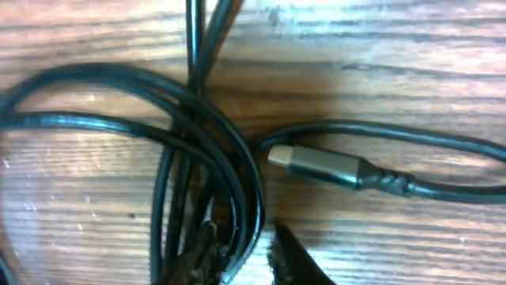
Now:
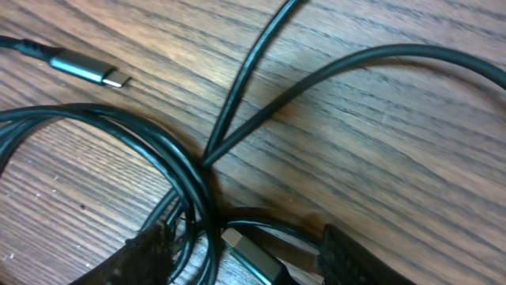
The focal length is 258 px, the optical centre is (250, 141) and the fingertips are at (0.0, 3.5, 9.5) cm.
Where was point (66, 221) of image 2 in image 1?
[124, 239]
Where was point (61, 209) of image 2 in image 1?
[111, 230]
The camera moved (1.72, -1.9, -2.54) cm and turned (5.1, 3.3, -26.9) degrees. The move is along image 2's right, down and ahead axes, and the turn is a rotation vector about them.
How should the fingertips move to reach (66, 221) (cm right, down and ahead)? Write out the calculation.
Match in image 1: (124, 239)
Lens distortion: small
Without the rotation = (124, 239) rotated by (-5.1, -3.3, 26.9) degrees = (63, 193)
Shift in y = 193 - 221 = -28 px
Pixels from centre = 193 - 141 = 52 px
Depth = (focal length * move down - pixels from centre * move ahead) / shift = (258 * (-1.9) - 52 * (-2.54)) / (-28) = (-490.2 - (-132.08)) / (-28) = -358.12 / (-28) = 12.8 cm
Right of the camera ~ -9.3 cm
Down from the camera ~ 4.0 cm
From the fingertips = (right, down, depth) - fingertips = (-9.3, 4.0, 12.8) - (0.0, 3.5, 9.5) = (-9.3, 0.5, 3.3) cm
Between the fingers? no
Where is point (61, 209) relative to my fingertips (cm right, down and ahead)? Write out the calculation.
Match in image 1: (111, 230)
Lens distortion: small
Without the rotation = (111, 230) rotated by (-5.1, -3.3, 26.9) degrees = (55, 178)
Shift in y = 178 - 209 = -31 px
Pixels from centre = 178 - 141 = 37 px
Depth = (focal length * move down - pixels from centre * move ahead) / shift = (258 * (-1.9) - 37 * (-2.54)) / (-31) = (-490.2 - (-93.98)) / (-31) = -396.22 / (-31) = 12.8 cm
Right of the camera ~ -9.6 cm
Down from the camera ~ 3.4 cm
From the fingertips = (right, down, depth) - fingertips = (-9.6, 3.4, 12.8) - (0.0, 3.5, 9.5) = (-9.6, -0.1, 3.3) cm
Between the fingers? no
